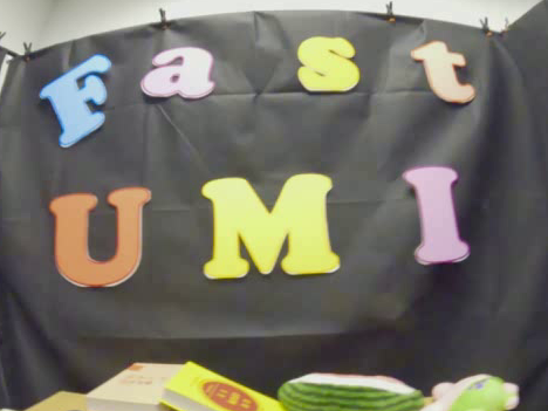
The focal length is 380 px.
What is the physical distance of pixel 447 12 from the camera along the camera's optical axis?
46.65 inches

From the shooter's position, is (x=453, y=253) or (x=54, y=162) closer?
(x=453, y=253)

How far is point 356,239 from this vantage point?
997 millimetres

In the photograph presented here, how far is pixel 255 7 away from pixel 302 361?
1.368m

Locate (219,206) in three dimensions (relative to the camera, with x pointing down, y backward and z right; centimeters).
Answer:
(0.1, -104.7, -14.8)

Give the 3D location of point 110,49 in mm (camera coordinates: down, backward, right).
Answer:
(-680, -1206, -568)

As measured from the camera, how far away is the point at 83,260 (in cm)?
103.2

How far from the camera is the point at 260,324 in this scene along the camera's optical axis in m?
0.961

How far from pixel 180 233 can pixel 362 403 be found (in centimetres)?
68.4

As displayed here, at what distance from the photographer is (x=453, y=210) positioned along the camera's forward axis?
3.226 ft

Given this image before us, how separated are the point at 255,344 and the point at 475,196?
2.548 feet

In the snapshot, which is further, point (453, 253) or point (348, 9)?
point (348, 9)

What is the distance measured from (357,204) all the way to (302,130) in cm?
28.4

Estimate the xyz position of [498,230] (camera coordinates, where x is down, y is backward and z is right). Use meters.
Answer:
(0.050, -0.966, 0.637)

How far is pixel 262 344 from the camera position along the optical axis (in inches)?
37.13

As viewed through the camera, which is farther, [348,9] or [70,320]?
[348,9]

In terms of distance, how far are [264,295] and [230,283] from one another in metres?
0.098

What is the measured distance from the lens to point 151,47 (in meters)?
1.191

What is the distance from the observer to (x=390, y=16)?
1.157 m

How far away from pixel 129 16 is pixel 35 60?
42.4cm

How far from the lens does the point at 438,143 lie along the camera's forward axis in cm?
103.6
